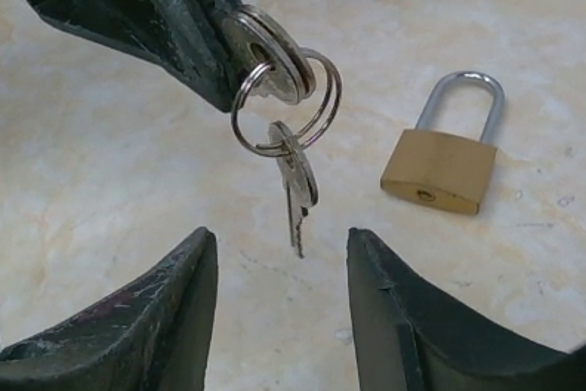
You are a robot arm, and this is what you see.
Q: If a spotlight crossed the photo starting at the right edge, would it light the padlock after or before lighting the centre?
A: before
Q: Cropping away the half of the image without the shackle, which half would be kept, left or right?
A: right
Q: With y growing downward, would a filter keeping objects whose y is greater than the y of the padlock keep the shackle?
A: no
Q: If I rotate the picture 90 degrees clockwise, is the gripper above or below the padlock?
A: above
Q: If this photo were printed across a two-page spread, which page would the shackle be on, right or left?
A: right
